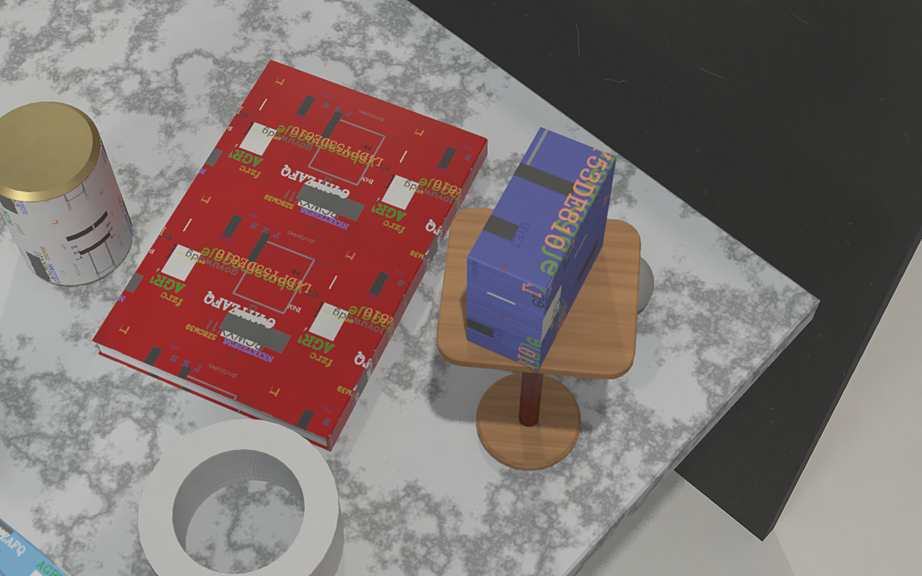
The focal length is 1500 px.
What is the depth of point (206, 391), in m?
0.94
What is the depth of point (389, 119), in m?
1.03
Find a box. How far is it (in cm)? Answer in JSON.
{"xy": [538, 248], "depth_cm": 70.4}
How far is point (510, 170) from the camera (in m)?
1.04
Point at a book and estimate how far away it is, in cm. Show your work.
Pixel: (294, 253)
Endpoints: (187, 191), (407, 306)
Span in the image = sqrt((407 - 187)^2 + (306 - 191)^2) = 248 px
Real span ≈ 17.1 cm
Distance = focal length * real span / span in the image = 1500 * 17.1 / 248 = 103.4 cm
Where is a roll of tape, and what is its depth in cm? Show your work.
Pixel: (234, 463)
Endpoints: (141, 497), (338, 497)
Span in the image = 338 - 141 = 197 px
Real span ≈ 11.3 cm
Distance = focal length * real span / span in the image = 1500 * 11.3 / 197 = 86.0 cm
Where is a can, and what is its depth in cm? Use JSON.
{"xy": [61, 194], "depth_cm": 90.1}
